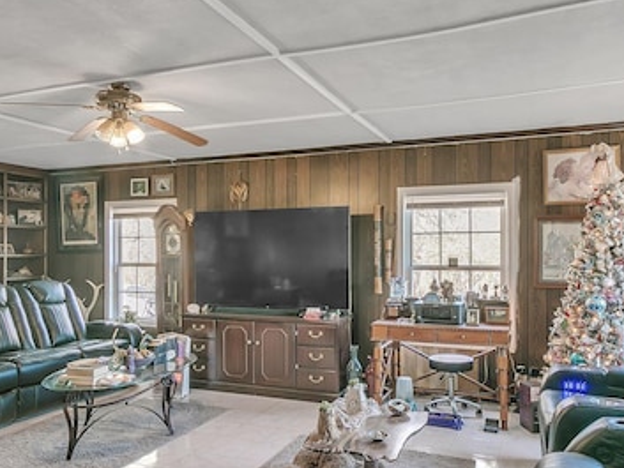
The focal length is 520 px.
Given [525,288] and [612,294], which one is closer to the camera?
[612,294]

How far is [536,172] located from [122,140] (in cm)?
347

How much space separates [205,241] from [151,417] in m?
1.96

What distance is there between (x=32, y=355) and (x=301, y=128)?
10.3 feet

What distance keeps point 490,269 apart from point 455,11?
121 inches

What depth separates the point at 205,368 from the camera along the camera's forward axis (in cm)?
539

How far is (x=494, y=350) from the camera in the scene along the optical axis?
14.9ft

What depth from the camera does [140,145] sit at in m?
5.38

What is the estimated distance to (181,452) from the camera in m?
3.59

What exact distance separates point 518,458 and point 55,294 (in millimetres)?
4706

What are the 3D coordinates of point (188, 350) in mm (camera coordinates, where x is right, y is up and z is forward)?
(-1216, -1163, 5143)

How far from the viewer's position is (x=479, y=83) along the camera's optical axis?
328 cm

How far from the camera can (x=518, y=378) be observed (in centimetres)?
436

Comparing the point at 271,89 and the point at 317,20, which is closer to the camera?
the point at 317,20

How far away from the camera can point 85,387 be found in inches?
142

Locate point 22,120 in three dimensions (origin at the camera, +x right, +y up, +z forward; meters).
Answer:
(-2.31, 0.90, 4.30)

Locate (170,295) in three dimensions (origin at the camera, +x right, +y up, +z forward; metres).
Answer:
(-1.57, -0.70, 5.82)

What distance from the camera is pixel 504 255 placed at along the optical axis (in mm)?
4727

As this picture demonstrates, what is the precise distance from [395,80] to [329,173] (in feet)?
7.30

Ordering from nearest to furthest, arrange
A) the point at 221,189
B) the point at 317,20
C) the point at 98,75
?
1. the point at 317,20
2. the point at 98,75
3. the point at 221,189

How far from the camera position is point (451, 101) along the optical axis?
368 centimetres

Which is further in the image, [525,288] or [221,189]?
[221,189]

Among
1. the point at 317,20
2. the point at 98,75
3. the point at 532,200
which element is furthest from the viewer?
the point at 532,200
